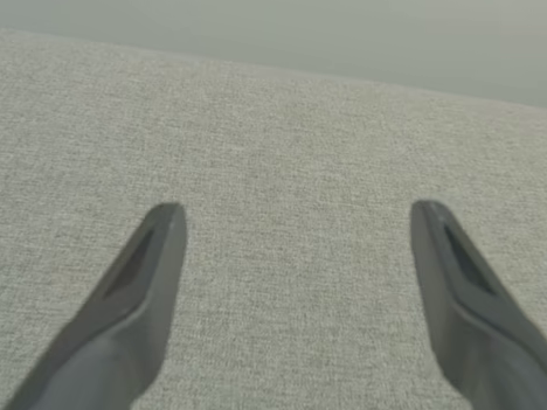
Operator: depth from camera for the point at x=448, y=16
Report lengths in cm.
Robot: The distance from the camera to the point at x=448, y=16 is 59.9 cm.
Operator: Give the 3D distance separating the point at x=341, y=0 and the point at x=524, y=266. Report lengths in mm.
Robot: The segment joining the point at x=341, y=0 and the point at x=524, y=266 has a length of 413 mm.
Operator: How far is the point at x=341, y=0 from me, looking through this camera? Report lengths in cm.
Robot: The point at x=341, y=0 appears at a camera distance of 59.0 cm.
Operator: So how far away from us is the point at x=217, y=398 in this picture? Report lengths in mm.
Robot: The point at x=217, y=398 sits 187 mm from the camera.
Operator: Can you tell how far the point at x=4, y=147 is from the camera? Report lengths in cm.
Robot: The point at x=4, y=147 appears at a camera distance of 26.4 cm.
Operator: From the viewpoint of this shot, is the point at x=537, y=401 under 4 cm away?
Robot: No.
